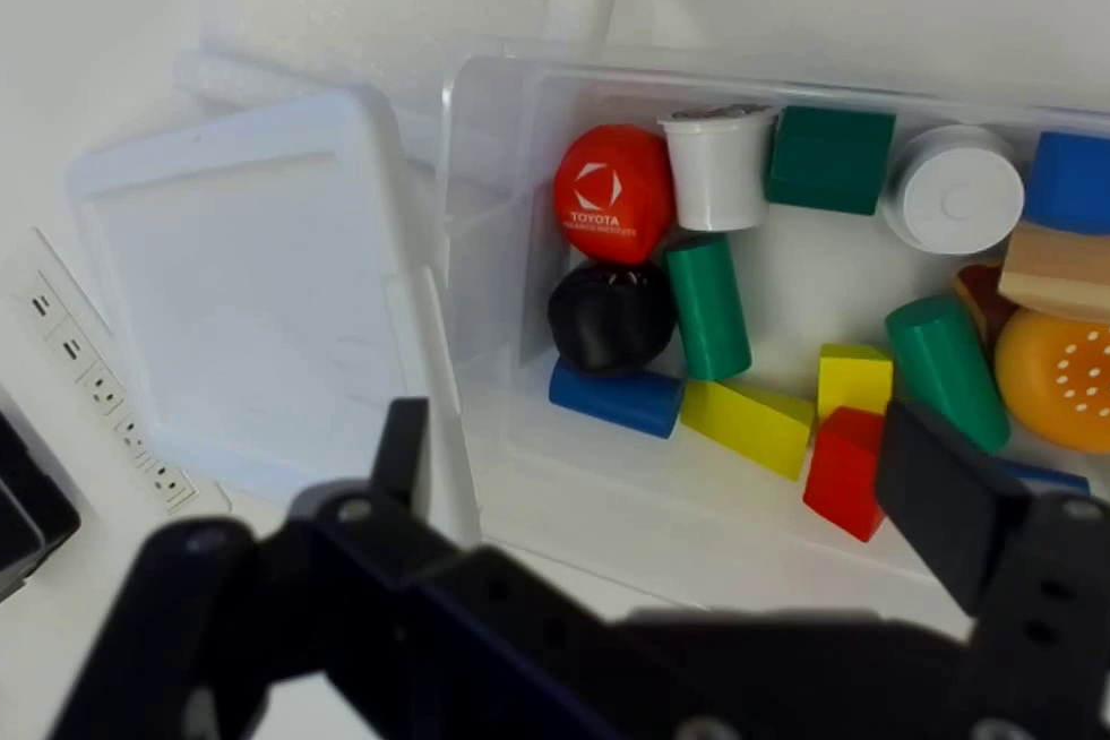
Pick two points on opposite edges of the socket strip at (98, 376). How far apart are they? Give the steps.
True span ≈ 21.5 cm
Opposite edges: (15, 256), (186, 501)
Span in the image = √((186 − 15)² + (501 − 256)²) = 299 px
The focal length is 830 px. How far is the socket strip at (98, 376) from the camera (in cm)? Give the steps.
Distance from the camera = focal length × true span / span in the image = 830 × 21.5 / 299 = 59.7 cm
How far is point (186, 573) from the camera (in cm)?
10.1
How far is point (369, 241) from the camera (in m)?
0.320
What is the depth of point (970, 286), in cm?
33.1
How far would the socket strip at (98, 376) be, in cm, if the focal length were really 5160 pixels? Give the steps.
Distance from the camera = focal length × true span / span in the image = 5160 × 21.5 / 299 = 371.0 cm
